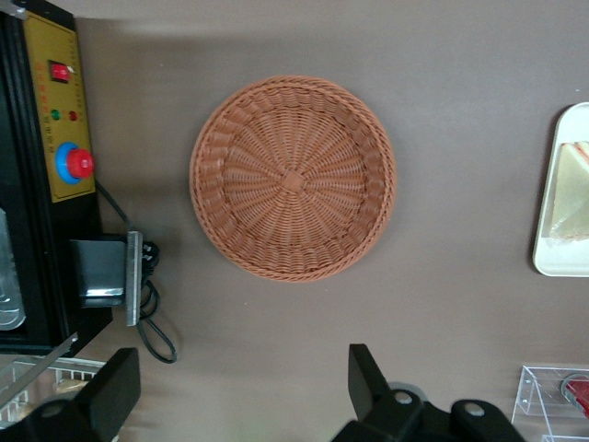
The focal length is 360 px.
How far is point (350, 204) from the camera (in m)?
0.550
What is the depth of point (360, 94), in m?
0.524
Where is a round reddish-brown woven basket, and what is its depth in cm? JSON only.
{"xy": [293, 172], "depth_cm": 54.3}
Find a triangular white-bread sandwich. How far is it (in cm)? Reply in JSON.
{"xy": [571, 193], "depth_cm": 54.0}
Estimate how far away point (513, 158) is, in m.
0.537
